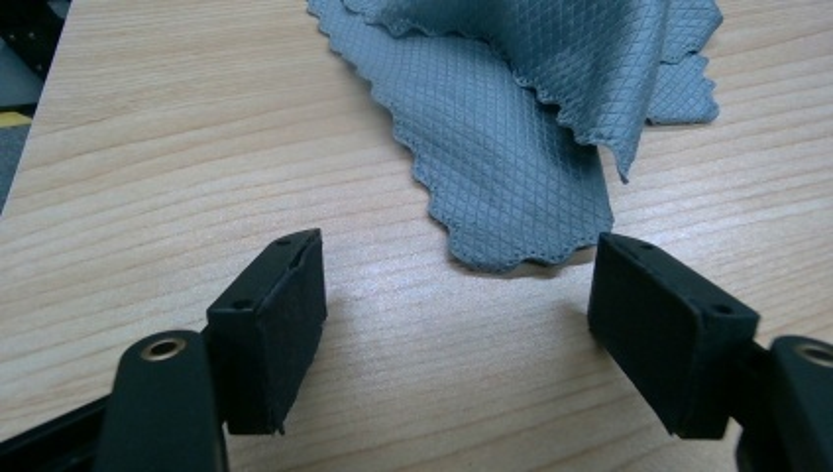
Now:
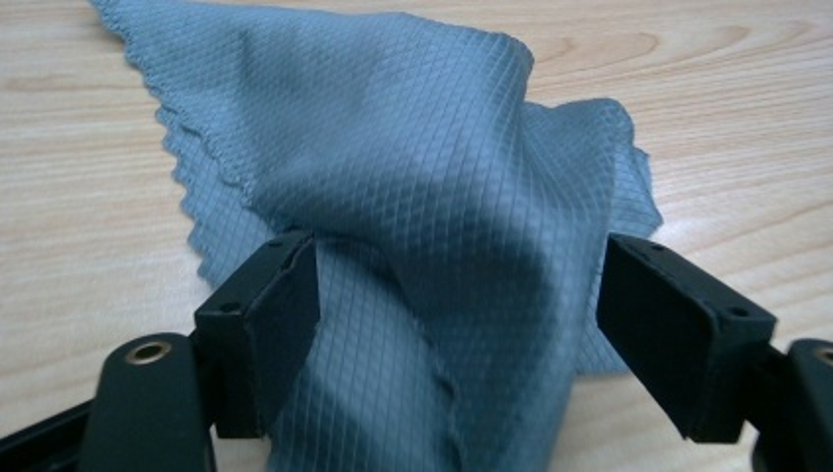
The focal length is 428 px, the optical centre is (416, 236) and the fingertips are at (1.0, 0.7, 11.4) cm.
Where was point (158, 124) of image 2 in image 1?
out of view
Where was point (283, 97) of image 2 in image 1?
out of view
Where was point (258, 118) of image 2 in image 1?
out of view
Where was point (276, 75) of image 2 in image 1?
out of view
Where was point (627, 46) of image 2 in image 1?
out of view
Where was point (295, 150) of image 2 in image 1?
out of view
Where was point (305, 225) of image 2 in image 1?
[424, 25]
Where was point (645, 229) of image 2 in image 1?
[706, 24]
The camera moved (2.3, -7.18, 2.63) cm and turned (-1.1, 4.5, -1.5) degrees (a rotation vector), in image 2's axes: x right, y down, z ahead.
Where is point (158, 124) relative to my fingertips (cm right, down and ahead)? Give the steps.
In image 1: out of view, so can't triangulate
Depth by eye ~ 14.5 cm
Right of the camera ~ -8.9 cm
Down from the camera ~ -3.8 cm
From the fingertips = (right, down, depth) - fingertips = (-8.9, -3.8, 14.5) - (1.0, 0.7, 11.4) = (-9.9, -4.5, 3.1) cm
Would closing now pinch that exact spot? no
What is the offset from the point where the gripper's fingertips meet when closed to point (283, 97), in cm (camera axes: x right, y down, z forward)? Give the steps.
In image 1: out of view, so can't triangulate
Depth by eye ~ 13.4 cm
Right of the camera = (x - centre x) * depth / focal length = (283 - 416) * 13.4 / 428 = -4.2 cm
Down from the camera = (y - centre y) * depth / focal length = (97 - 236) * 13.4 / 428 = -4.4 cm
From the fingertips = (right, down, depth) - fingertips = (-4.2, -4.4, 13.4) - (1.0, 0.7, 11.4) = (-5.2, -5.1, 2.0) cm
Would closing now pinch that exact spot? no
